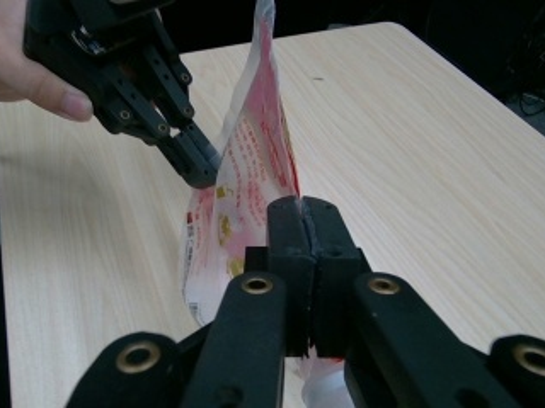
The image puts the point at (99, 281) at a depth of 0.291 meters.
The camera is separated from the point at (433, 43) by 1.398 meters.
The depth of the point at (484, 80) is 1.399 meters.
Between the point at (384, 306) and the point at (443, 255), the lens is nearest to the point at (384, 306).
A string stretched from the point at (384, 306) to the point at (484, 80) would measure 1.617 meters.
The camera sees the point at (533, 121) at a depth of 1.528 meters.
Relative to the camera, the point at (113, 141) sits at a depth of 0.383 meters.
